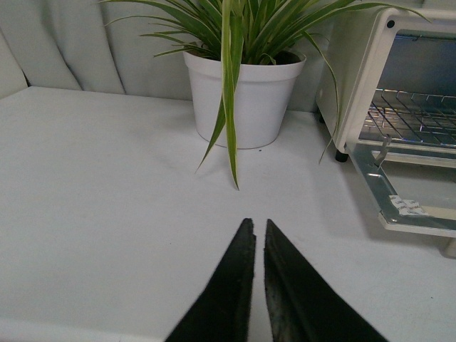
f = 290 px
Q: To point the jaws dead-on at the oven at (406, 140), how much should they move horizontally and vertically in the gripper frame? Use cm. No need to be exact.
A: right by 22 centimeters and down by 8 centimeters
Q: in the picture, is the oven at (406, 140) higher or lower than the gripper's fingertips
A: higher
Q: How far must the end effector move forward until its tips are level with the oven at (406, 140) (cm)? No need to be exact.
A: approximately 26 centimeters
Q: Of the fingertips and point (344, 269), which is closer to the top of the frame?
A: the fingertips
